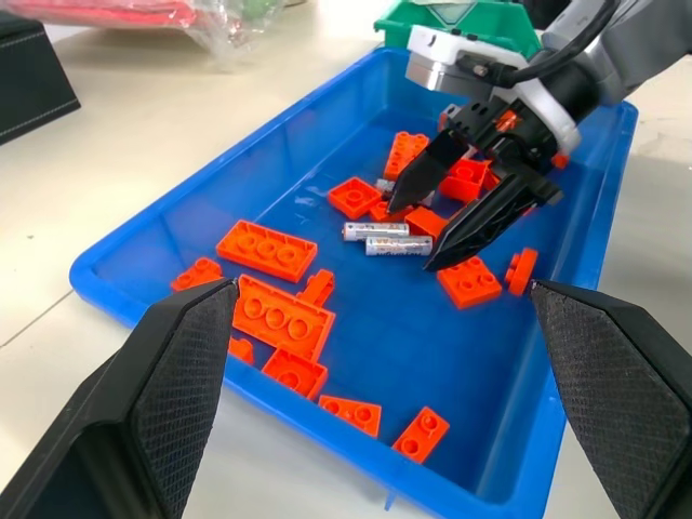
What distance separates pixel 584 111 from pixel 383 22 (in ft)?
0.785

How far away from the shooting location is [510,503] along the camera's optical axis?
0.450ft

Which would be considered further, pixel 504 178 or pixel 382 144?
pixel 382 144

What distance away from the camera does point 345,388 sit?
223 mm

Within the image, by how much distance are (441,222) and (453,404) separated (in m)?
0.129

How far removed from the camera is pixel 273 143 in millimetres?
295

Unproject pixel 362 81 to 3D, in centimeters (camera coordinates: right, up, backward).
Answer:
(1.5, 16.2, -37.5)

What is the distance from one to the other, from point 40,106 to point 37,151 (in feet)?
0.165

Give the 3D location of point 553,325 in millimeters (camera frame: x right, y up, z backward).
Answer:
(45, -14, -92)

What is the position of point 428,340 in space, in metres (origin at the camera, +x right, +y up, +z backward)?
(0.048, -0.044, -0.245)

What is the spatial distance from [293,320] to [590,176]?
267 mm

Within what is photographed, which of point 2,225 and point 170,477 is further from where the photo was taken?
point 2,225

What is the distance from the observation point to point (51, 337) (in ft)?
0.796

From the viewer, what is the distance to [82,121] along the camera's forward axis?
1.353 ft

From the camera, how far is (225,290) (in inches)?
3.63

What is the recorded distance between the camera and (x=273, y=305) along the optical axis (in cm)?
24.2

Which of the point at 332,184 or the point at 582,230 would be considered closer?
the point at 582,230

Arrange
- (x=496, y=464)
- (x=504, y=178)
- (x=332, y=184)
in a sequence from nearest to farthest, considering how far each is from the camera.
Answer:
(x=496, y=464), (x=504, y=178), (x=332, y=184)

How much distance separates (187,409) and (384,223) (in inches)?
9.63

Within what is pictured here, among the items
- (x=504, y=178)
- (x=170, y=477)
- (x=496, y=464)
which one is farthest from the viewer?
(x=504, y=178)

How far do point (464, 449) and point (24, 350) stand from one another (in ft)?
0.798

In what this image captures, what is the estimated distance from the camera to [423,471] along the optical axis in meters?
0.145

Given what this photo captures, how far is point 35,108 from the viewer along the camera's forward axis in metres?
0.391
